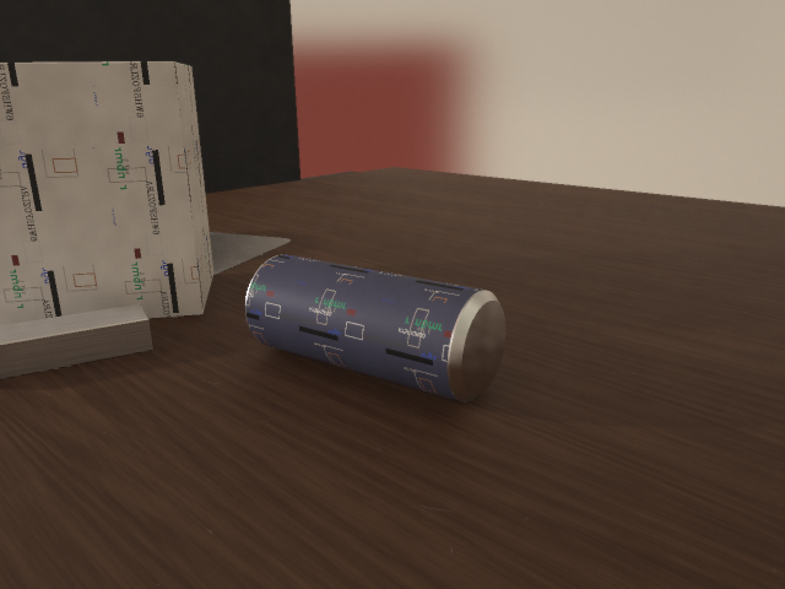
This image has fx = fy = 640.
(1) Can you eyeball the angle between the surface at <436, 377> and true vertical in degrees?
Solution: 17°
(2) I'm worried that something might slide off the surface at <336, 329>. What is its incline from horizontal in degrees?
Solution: 81°
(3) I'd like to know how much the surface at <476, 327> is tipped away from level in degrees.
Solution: 89°
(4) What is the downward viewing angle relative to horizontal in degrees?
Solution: 18°
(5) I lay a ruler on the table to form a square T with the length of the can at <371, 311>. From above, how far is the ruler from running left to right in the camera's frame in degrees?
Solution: 55°
